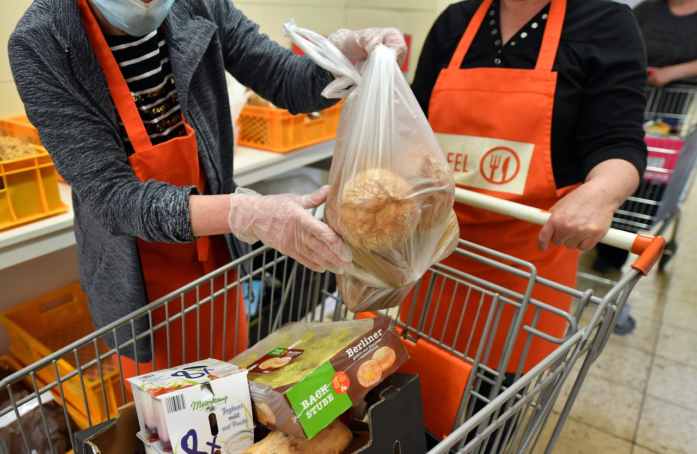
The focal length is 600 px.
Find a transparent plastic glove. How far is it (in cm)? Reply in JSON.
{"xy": [288, 227], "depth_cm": 84.7}
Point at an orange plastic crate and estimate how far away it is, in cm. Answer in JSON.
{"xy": [286, 128], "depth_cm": 193.7}
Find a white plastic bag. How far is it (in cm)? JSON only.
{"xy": [383, 176], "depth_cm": 82.7}
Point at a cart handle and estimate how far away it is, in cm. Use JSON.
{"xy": [540, 216], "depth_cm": 99.8}
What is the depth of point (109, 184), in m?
0.87
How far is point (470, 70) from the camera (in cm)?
123.6
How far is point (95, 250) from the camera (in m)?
1.09
